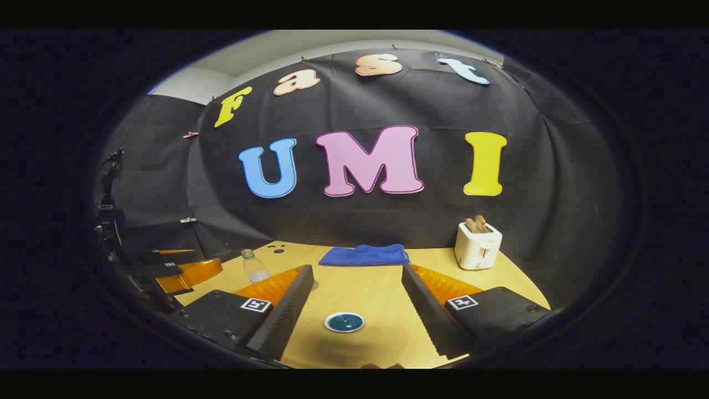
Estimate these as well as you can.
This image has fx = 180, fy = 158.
Which sits in front relative to the camera, point (x=222, y=204) or the dark round teacup lid at (x=344, y=322)? Tell me briefly.

Looks like the dark round teacup lid at (x=344, y=322).

For this image, is the camera closer to point (x=246, y=185) or not, when compared with point (x=365, y=121)? Answer yes or no.

no

So how far away from us is point (x=493, y=184) in this picture? Tell me briefly.

Close to 53.4 cm.

Tell me if point (x=353, y=175) is farther away than point (x=468, y=241). Answer yes or no.

yes

